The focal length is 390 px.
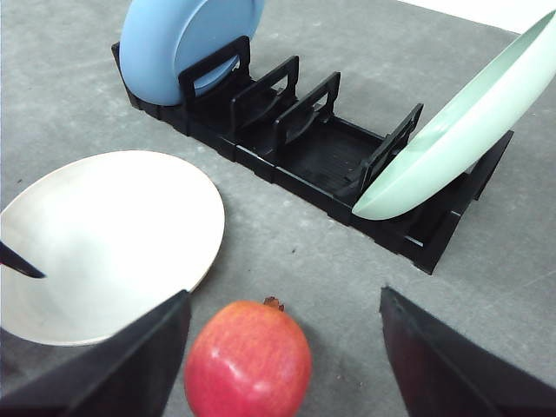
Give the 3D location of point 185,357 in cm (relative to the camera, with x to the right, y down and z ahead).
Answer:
(-7.4, 11.2, 29.3)

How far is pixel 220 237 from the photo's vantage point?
13.33 inches

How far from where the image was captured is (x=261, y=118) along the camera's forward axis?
0.444 meters

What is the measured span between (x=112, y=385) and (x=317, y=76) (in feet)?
1.693

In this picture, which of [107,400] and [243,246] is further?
[243,246]

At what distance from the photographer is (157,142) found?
0.454 meters

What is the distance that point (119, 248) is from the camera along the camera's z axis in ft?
1.180

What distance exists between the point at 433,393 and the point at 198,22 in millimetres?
372

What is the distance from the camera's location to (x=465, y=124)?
221mm

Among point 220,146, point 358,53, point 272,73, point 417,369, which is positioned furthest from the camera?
point 358,53

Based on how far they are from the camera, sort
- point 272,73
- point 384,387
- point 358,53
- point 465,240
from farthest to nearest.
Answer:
point 358,53 → point 272,73 → point 465,240 → point 384,387

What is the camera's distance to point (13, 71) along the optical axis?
552 mm

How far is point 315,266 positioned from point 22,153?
35.7cm

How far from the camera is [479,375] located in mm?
76

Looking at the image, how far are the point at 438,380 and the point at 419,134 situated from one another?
335 mm

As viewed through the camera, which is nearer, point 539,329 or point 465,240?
point 539,329

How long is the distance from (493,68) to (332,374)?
0.290 meters

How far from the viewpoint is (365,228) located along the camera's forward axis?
1.186ft

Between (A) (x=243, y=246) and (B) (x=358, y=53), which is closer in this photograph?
(A) (x=243, y=246)

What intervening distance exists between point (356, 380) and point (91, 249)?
25.4cm

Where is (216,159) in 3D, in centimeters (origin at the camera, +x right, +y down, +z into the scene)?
(-7.6, -5.3, 43.6)

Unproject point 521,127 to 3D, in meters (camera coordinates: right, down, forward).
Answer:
(0.279, -0.095, 0.467)

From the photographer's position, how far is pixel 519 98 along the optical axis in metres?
0.220
